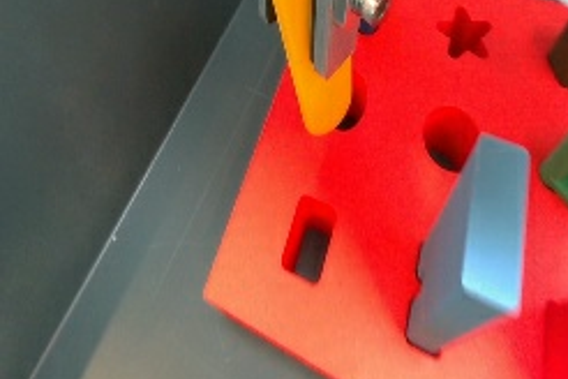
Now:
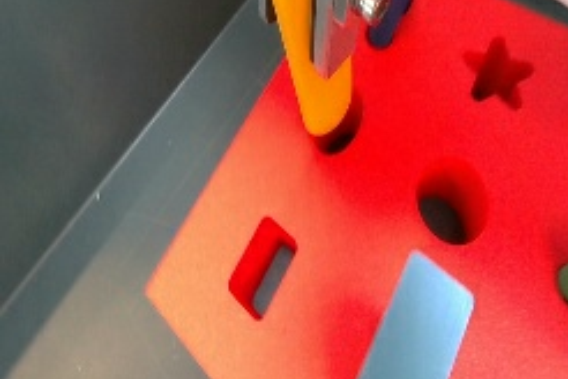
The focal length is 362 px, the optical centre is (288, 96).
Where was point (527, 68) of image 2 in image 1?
[486, 25]
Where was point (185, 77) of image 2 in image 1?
[184, 104]
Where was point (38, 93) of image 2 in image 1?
[53, 144]
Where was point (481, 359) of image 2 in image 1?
hidden
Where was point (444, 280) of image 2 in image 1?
[505, 146]
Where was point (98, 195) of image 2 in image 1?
[114, 238]
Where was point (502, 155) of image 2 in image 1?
[481, 95]
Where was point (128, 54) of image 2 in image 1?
[132, 90]
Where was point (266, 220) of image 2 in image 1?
[301, 200]
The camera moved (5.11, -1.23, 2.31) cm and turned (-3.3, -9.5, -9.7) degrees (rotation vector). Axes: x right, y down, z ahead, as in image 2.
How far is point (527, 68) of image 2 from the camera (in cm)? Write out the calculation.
In image 1: (486, 25)
Lens distortion: small, but non-square pixels can throw off triangulation
Depth ≈ 20.8 cm
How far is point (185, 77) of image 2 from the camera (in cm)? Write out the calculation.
In image 1: (184, 104)
Lens distortion: small
Corrected for the turn = (184, 104) rotated by (3.3, 9.5, 9.7) degrees = (248, 71)
Shift in x = 248 - 185 = 63 px
Pixels from centre = 248 - 288 = -40 px
Depth = (focal length · move right - pixels from centre · move ahead) / shift = (362 · 5.11 - (-40) · 2.31) / 63 = (1849.82 - (-92.4)) / 63 = 1942.22 / 63 = 30.8 cm
